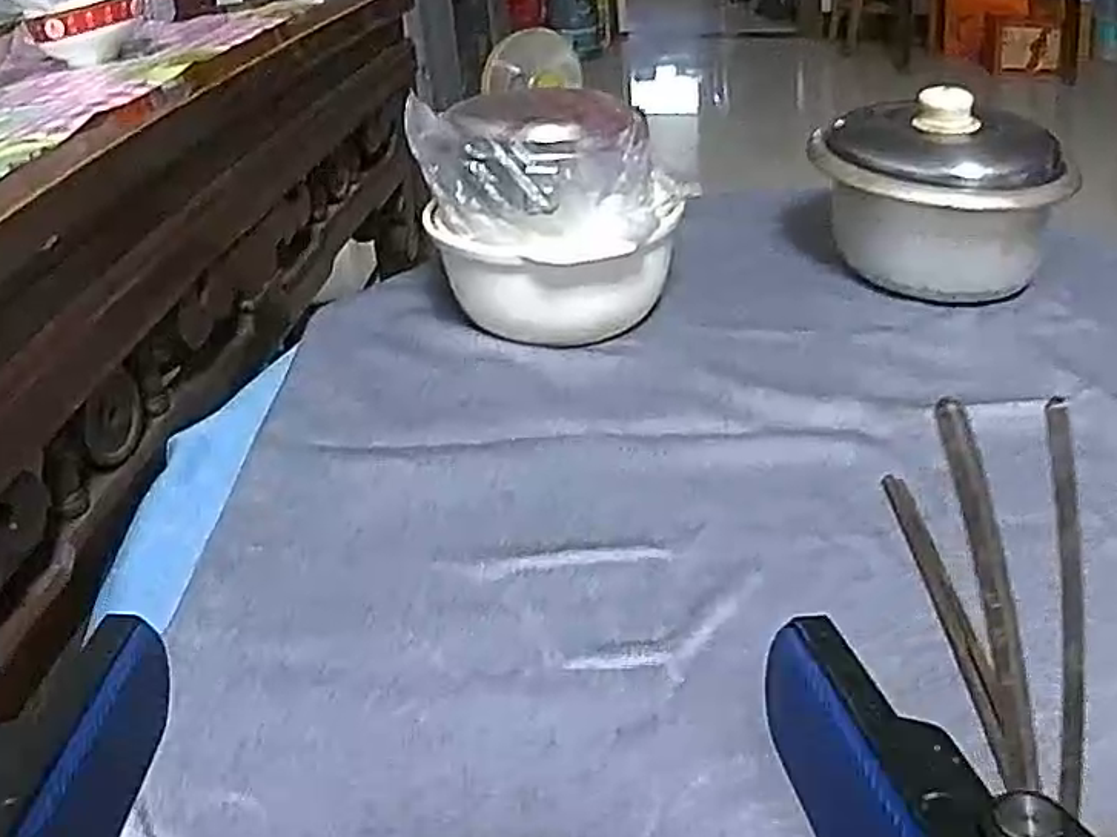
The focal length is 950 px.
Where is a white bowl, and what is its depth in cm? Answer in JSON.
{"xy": [517, 300], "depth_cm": 61.6}
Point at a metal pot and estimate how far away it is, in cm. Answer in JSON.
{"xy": [942, 195], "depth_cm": 57.4}
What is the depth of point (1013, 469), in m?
0.460
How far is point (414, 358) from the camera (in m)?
0.642
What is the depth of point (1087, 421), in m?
0.483
